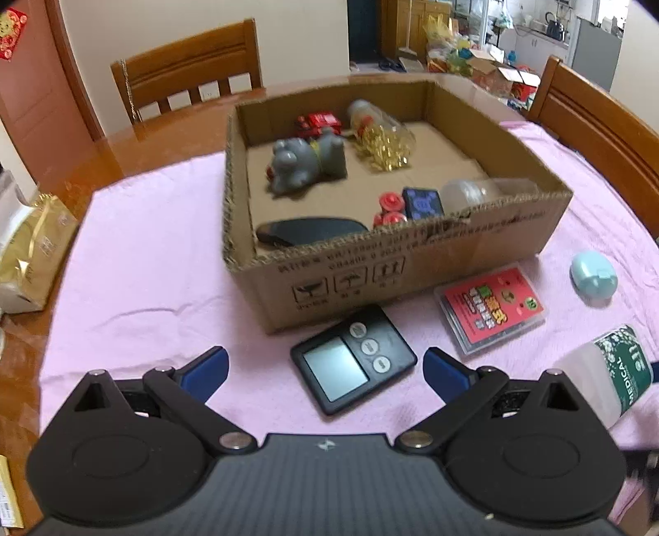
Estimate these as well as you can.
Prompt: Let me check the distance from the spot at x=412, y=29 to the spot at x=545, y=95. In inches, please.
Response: 132.8 inches

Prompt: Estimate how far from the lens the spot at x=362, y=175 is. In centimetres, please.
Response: 28.5 centimetres

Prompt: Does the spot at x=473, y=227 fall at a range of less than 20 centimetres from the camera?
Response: yep

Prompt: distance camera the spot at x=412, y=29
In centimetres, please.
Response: 259.6 centimetres

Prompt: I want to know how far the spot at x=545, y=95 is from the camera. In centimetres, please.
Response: 41.9 centimetres

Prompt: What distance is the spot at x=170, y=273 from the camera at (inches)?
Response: 9.5 inches

